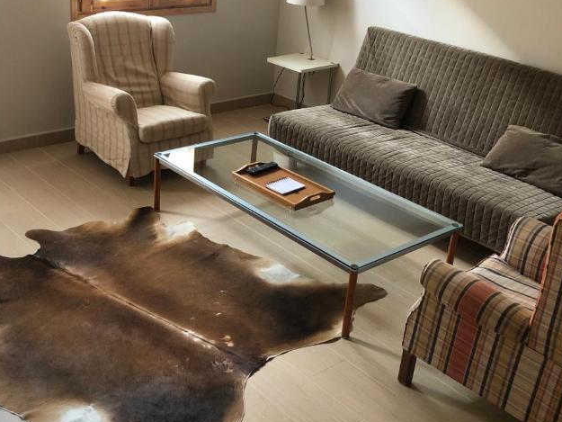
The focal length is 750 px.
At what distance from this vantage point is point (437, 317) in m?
2.86

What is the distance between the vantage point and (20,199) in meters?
4.34

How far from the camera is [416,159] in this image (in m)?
4.35

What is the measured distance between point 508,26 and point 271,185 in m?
1.99

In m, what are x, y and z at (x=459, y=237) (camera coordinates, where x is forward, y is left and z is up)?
(4.36, -1.03, -0.15)

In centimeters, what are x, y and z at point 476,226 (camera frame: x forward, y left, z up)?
(394, -101, -8)

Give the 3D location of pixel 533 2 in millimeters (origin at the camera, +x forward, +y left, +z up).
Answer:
(4520, -1532, 1267)

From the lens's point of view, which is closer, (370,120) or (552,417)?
(552,417)

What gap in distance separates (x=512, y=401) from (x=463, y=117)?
7.82ft

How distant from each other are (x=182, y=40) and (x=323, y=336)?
3.11m

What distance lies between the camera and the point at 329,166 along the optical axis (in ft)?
13.8

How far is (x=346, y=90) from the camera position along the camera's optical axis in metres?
5.17

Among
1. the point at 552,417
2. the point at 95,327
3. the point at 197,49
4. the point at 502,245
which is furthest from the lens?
the point at 197,49

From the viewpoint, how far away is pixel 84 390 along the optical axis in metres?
2.88

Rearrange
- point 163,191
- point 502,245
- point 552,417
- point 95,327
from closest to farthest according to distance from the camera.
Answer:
point 552,417 < point 95,327 < point 502,245 < point 163,191

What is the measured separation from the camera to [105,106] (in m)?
4.46

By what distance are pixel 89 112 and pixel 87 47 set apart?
41 cm

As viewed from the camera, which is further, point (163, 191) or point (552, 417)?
point (163, 191)

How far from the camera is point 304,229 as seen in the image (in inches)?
137

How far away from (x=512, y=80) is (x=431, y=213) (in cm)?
132

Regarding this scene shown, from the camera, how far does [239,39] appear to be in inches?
237

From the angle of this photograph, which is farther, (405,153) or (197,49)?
(197,49)

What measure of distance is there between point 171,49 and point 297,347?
2604 mm
